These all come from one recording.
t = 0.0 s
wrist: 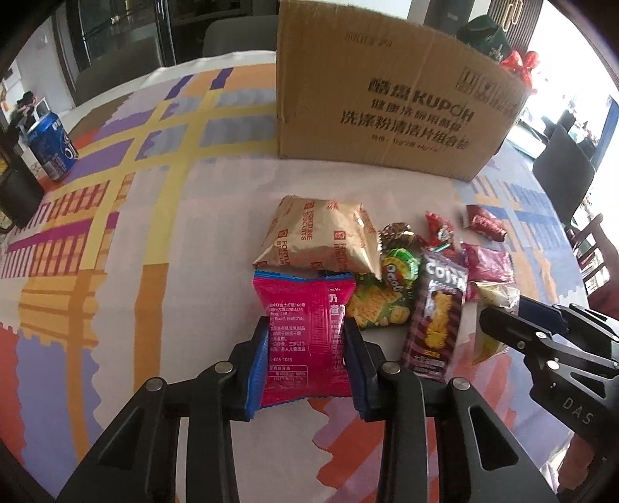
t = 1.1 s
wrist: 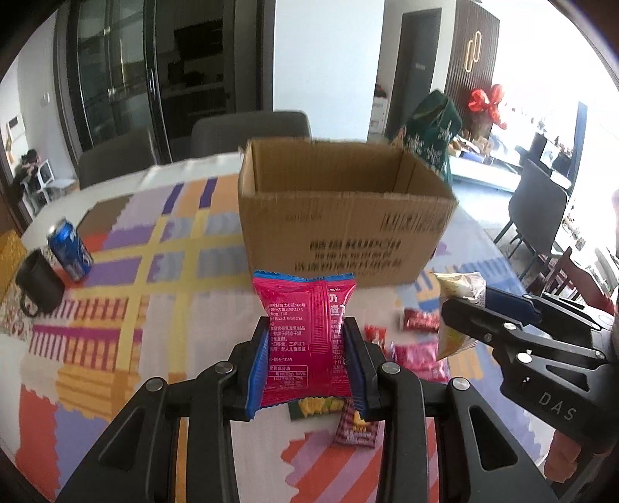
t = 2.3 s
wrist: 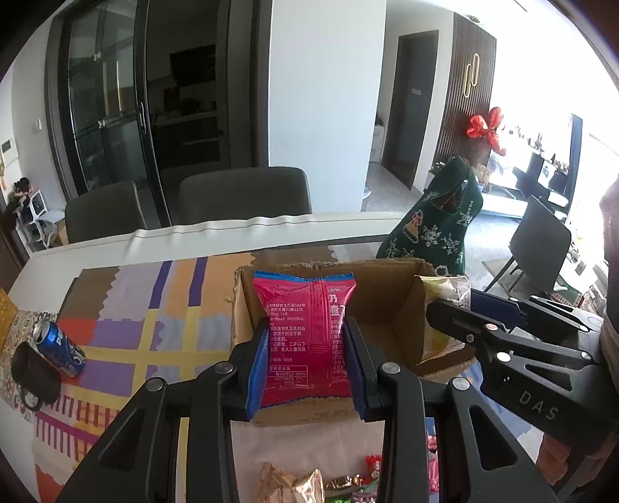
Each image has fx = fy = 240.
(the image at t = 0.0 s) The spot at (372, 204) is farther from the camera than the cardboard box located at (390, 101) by 5 cm.
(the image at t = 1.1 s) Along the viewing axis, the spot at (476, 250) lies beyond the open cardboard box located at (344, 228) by 16 cm.
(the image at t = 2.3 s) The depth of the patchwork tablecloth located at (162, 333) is 34 cm.
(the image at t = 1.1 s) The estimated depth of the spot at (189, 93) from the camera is 228 cm.
